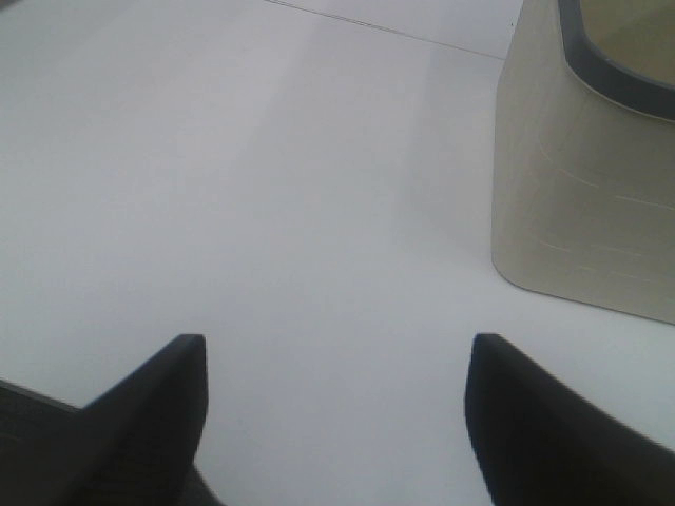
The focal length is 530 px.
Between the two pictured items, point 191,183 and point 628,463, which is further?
point 191,183

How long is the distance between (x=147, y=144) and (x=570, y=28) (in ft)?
1.25

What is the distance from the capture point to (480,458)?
4.46 inches

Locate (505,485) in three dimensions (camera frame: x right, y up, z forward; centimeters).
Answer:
(3.2, -4.7, 10.0)

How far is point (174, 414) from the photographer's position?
0.10 m

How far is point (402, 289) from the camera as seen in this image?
43.5 cm

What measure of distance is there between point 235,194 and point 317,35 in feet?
0.95

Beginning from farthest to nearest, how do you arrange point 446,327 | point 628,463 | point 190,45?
point 190,45, point 446,327, point 628,463

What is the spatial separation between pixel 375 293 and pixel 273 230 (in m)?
0.11

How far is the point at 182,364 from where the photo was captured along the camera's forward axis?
0.10m

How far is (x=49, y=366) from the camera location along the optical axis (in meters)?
0.37

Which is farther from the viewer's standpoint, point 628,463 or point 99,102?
point 99,102

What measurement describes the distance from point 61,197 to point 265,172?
0.582ft

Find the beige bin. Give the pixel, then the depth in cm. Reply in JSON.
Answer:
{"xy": [570, 200], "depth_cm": 35.0}

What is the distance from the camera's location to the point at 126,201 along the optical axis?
1.526 ft

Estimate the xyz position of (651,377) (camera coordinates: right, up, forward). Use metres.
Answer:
(0.239, -0.109, 0.406)

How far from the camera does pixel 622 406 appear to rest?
389 mm

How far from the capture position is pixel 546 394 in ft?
0.30
